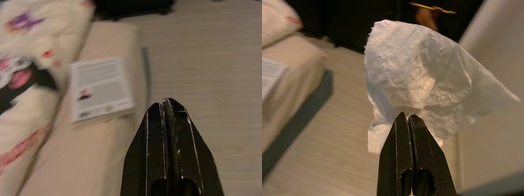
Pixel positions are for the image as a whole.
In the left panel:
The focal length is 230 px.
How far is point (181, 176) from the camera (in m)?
0.067
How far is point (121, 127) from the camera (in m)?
0.542
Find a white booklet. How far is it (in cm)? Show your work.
Pixel: (101, 89)
Endpoints: (72, 93), (130, 83)
Span in the image = √((130 - 72)² + (93 - 83)²) = 59 px
Actual span ≈ 14.4 cm
Distance from the camera = focal length · actual span / span in the image = 230 · 14.4 / 59 = 56.1 cm
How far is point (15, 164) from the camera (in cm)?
42.5
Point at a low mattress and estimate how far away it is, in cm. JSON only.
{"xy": [74, 176], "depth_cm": 43.5}
